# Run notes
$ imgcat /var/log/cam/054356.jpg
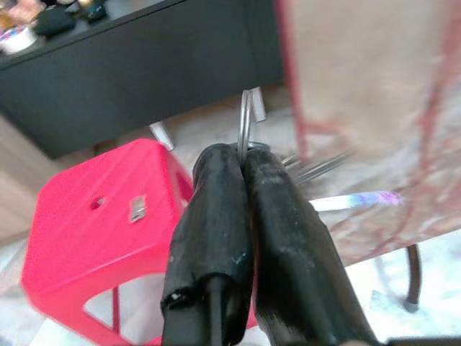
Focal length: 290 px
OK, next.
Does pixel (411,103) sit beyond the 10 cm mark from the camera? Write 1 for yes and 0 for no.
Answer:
1
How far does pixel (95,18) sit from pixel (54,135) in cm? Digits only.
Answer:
39.9
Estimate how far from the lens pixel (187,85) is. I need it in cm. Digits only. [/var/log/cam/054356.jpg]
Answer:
92.5
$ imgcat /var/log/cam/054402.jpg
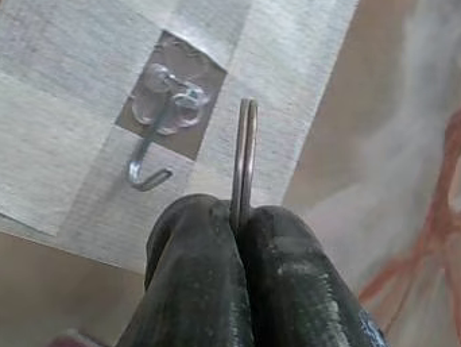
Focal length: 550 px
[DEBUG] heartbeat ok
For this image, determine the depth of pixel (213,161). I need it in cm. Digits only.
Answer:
14.4
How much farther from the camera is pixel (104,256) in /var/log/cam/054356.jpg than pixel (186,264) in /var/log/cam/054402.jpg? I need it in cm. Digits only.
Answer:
34.6
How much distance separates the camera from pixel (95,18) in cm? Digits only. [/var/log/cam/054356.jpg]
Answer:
82.9
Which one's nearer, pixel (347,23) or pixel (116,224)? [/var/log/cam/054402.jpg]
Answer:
pixel (116,224)
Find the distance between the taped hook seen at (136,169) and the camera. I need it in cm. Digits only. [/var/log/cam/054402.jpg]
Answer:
13.3
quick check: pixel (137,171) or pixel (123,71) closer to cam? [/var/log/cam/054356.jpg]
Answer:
pixel (137,171)
